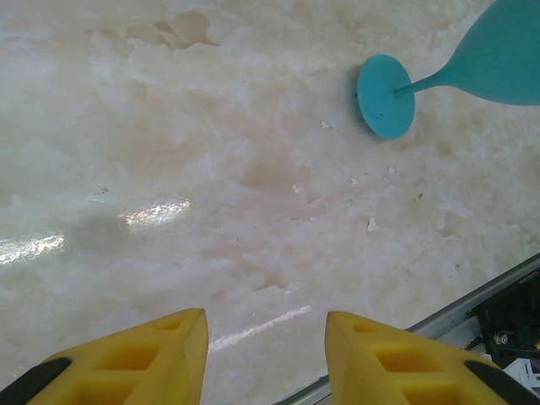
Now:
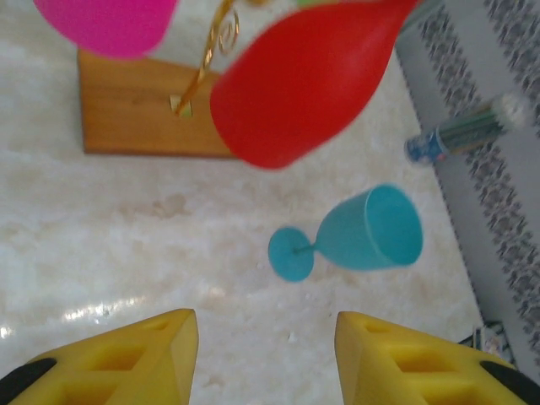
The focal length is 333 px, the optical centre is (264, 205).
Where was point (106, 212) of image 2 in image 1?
[82, 34]
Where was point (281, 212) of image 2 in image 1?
[351, 48]
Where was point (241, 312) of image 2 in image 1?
[303, 190]
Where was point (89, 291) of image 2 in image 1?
[72, 157]
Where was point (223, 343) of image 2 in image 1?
[280, 232]
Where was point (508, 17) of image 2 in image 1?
out of view
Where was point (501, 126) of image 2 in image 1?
out of view
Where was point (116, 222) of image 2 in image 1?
[100, 51]
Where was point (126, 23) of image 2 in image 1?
out of view
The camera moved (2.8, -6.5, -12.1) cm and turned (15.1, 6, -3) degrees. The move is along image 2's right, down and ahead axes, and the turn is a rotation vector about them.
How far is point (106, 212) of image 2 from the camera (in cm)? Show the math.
Same point in image 1: (82, 34)
Lens distortion: small
Without the rotation = (82, 34) rotated by (-15.1, -6, 3) degrees = (62, 118)
Parallax in y = 118 − 212 = -94 px
Pixels from centre = 118 − 205 = -87 px
Depth = (focal length × move down − pixels from centre × move ahead) ÷ parallax = (333 × (-6.5) − (-87) × (-12.1)) ÷ (-94) = (-2164.5 − 1052.7) ÷ (-94) = -3217.2 ÷ (-94) = 34.2 cm
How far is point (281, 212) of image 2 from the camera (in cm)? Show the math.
Same point in image 1: (351, 48)
Lens distortion: small
Without the rotation = (351, 48) rotated by (-15.1, -6, 3) degrees = (314, 151)
Parallax in y = 151 − 212 = -61 px
Pixels from centre = 151 − 205 = -54 px
Depth = (focal length × move down − pixels from centre × move ahead) ÷ parallax = (333 × (-6.5) − (-54) × (-12.1)) ÷ (-61) = (-2164.5 − 653.4) ÷ (-61) = -2817.9 ÷ (-61) = 46.2 cm
